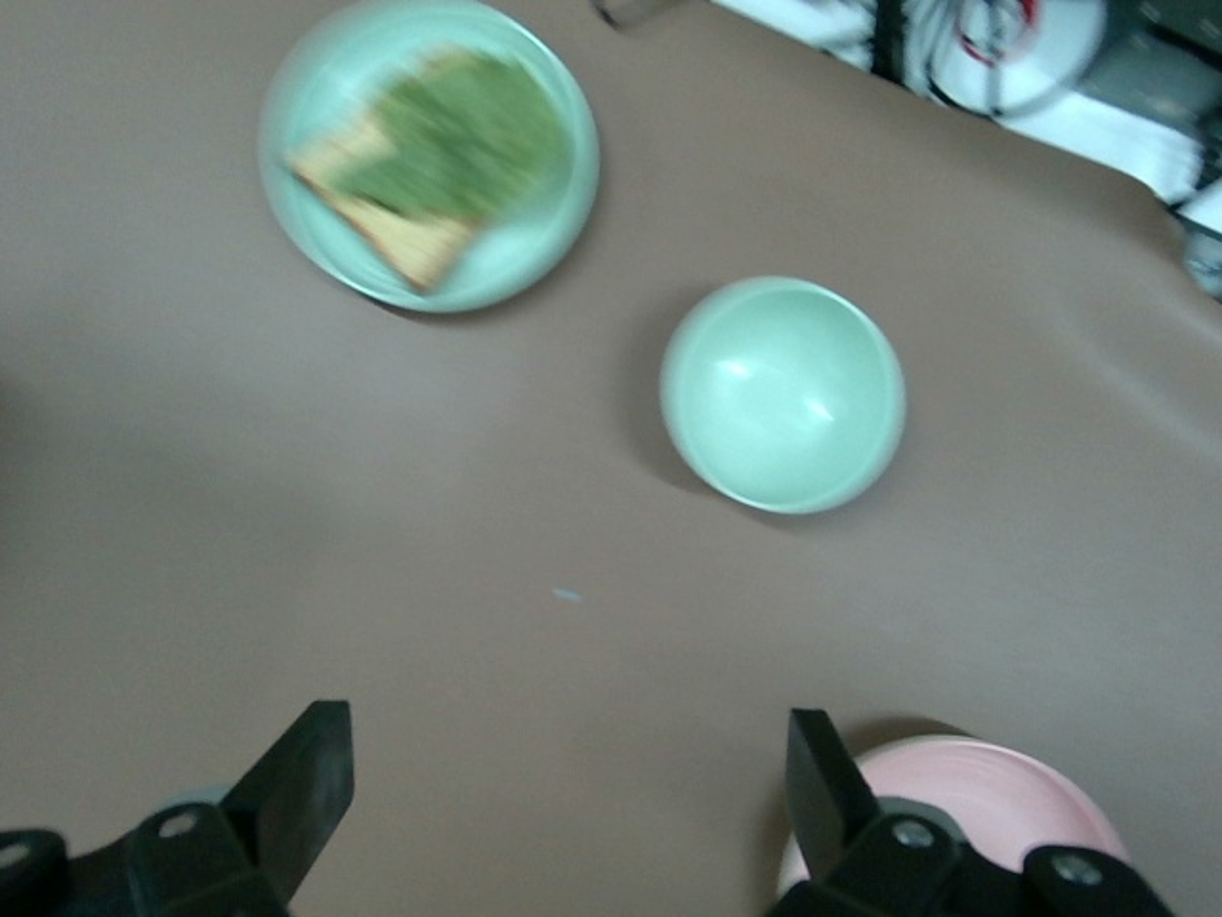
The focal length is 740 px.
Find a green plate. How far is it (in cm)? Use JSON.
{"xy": [371, 42], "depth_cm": 47.6}
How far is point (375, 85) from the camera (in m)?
0.476
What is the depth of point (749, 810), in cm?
46.7
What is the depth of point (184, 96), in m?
0.480
